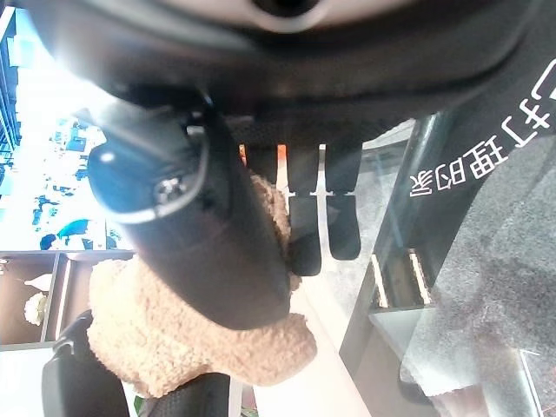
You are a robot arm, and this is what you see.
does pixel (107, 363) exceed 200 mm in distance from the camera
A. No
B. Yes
A
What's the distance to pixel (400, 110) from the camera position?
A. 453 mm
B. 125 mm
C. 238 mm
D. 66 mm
D
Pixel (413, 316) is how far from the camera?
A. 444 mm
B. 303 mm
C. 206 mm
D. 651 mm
B
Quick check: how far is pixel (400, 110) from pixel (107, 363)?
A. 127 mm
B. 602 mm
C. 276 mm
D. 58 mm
A
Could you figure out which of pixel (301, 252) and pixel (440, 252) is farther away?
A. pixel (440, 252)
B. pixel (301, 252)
A
